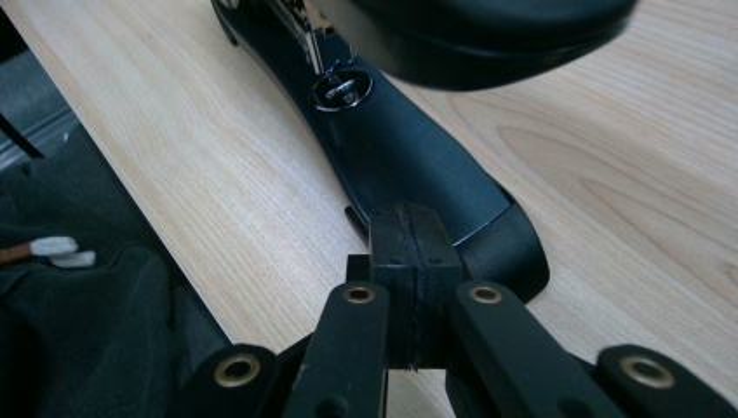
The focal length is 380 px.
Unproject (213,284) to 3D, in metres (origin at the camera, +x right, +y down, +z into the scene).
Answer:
(-0.058, 0.028, 0.141)

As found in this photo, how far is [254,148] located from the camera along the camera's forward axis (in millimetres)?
172

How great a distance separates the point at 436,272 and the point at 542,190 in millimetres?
90

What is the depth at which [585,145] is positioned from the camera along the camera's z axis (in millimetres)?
151

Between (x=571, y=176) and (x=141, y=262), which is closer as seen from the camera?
(x=571, y=176)

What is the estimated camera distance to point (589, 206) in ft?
0.45

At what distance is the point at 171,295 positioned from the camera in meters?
0.23

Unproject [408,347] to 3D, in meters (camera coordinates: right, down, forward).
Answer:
(0.008, 0.028, 0.077)

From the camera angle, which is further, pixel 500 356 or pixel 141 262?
pixel 141 262

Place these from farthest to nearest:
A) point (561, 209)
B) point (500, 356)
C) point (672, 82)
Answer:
point (672, 82) → point (561, 209) → point (500, 356)

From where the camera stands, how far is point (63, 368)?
19.9cm

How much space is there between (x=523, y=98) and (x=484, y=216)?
0.08m

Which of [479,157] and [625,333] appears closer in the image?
[625,333]

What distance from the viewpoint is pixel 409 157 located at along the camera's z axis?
13.5 centimetres

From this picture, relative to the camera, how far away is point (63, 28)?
0.788 feet

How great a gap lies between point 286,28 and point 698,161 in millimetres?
184

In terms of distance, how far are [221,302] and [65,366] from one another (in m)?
0.14

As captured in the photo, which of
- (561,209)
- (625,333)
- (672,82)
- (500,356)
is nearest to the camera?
(500,356)

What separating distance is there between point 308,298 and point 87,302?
17.6 centimetres

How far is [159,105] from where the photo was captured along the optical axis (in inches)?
7.63

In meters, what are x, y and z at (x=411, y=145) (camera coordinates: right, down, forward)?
(0.017, -0.024, 0.143)

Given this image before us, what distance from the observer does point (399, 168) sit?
13.2 cm

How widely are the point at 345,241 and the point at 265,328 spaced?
0.137 ft
